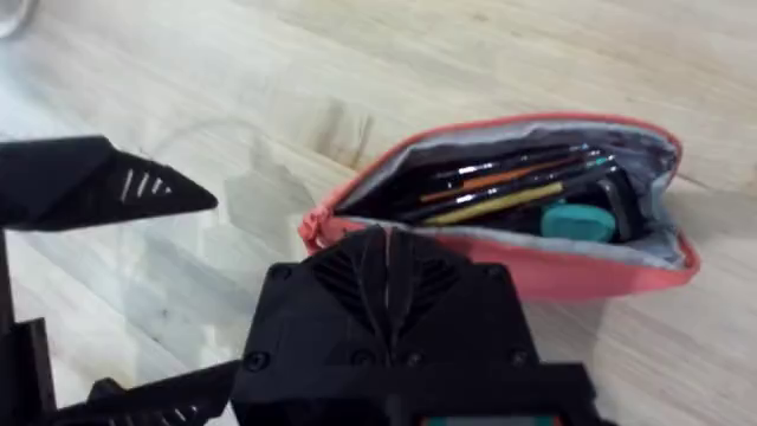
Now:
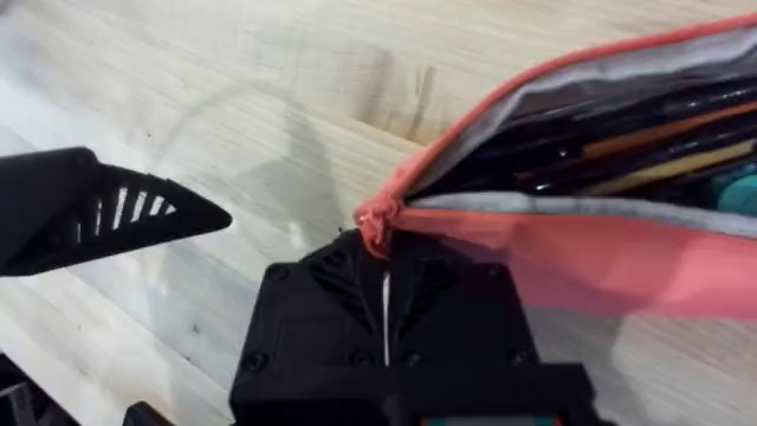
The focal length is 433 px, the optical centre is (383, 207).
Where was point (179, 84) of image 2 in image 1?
[171, 111]
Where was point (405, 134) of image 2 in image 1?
[349, 164]
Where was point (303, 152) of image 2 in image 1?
[269, 172]
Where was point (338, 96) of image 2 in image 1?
[300, 132]
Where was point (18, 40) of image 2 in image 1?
[28, 60]
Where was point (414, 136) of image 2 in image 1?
[355, 166]
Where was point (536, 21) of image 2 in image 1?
[443, 92]
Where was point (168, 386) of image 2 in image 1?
[134, 364]
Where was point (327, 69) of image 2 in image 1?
[293, 110]
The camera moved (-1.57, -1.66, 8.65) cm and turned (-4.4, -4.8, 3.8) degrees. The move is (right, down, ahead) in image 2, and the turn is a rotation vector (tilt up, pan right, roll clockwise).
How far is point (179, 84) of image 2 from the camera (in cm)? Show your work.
In image 1: (171, 111)
Lens distortion: small
With the camera's turn undone = (171, 111) rotated by (4.4, 4.8, -3.8) degrees = (204, 93)
Parallax in x = 204 - 179 = 25 px
Pixels from centre = 204 - 383 = -179 px
Depth = (focal length * move right - pixels from centre * move ahead) / parallax = (433 * (-1.57) - (-179) * 8.65) / 25 = (-679.81 - (-1548.35)) / 25 = 868.54 / 25 = 34.7 cm
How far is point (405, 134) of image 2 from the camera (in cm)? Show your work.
In image 1: (349, 164)
Lens distortion: small
With the camera's turn undone = (349, 164) rotated by (4.4, 4.8, -3.8) degrees = (381, 131)
Parallax in x = 381 - 405 = -24 px
Pixels from centre = 381 - 383 = -2 px
Depth = (focal length * move right - pixels from centre * move ahead) / parallax = (433 * (-1.57) - (-2) * 8.65) / (-24) = (-679.81 - (-17.3)) / (-24) = -662.51 / (-24) = 27.6 cm
